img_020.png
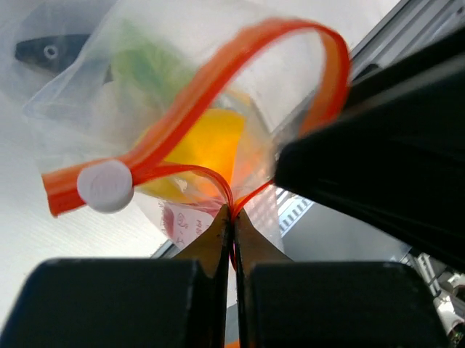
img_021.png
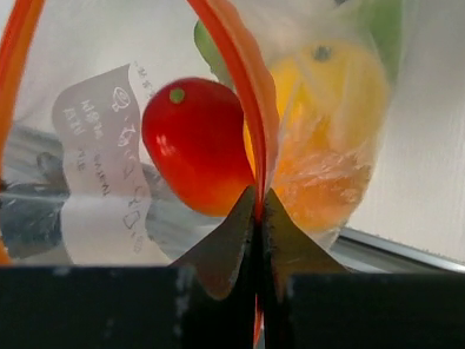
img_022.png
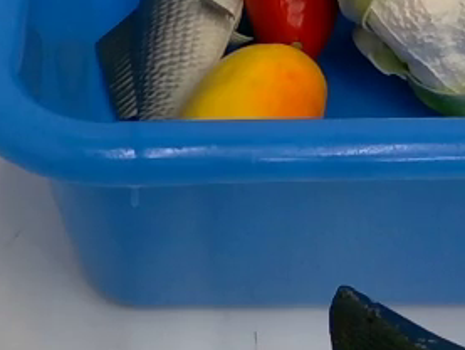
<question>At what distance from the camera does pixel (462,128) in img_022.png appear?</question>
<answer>It's about 182 mm away.</answer>
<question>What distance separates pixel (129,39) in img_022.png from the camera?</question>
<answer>Its depth is about 357 mm.</answer>
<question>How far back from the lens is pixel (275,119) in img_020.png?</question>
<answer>Close to 389 mm.</answer>
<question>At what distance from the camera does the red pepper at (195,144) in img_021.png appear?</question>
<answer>Depth: 211 mm.</answer>
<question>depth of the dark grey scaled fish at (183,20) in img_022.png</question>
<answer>It's about 339 mm away.</answer>
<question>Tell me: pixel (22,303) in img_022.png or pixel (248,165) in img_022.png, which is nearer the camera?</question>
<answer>That would be pixel (248,165) in img_022.png.</answer>
